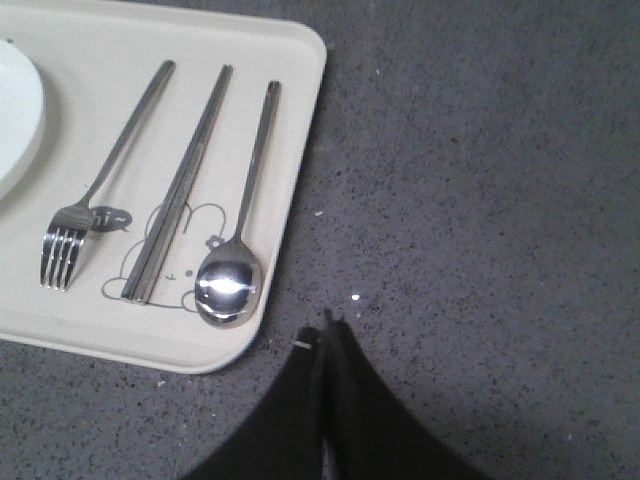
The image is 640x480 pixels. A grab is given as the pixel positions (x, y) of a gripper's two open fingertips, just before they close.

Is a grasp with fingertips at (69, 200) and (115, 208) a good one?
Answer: Yes

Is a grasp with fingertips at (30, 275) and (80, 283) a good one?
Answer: No

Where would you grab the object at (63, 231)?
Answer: [[47, 215], [113, 234]]

